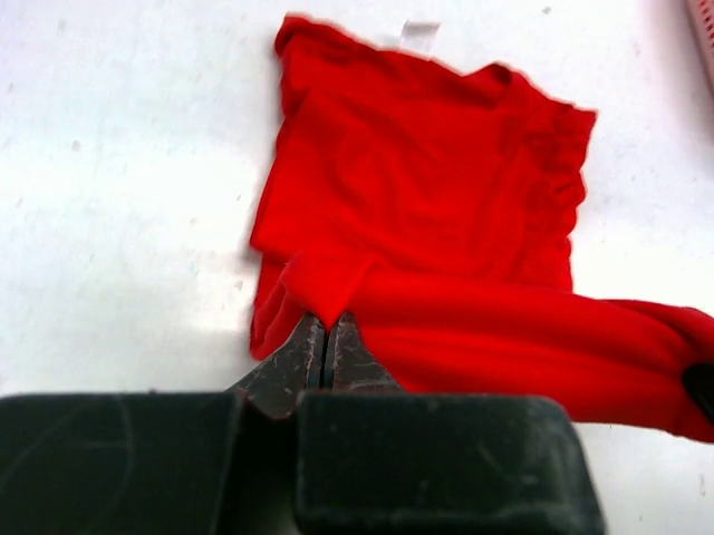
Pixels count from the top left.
Between the spot at pixel (456,252) and the spot at pixel (558,338), the object deeper in the scene is the spot at pixel (456,252).
The spot at pixel (589,350) sits 19.4 cm from the camera.
Measured point to point, the spot at pixel (494,124) and the spot at pixel (558,338) are 20.9 cm apart.
The distance between the lens and the spot at pixel (494,124) is 33.9 cm.
The distance from the camera to the spot at pixel (605,362) is 19.7 cm.
Between the spot at pixel (64,375) and the spot at pixel (404,302), the object deeper in the scene is the spot at pixel (64,375).
A straight line from the spot at pixel (589,350) to the spot at pixel (404,302) would be 9.3 cm long.
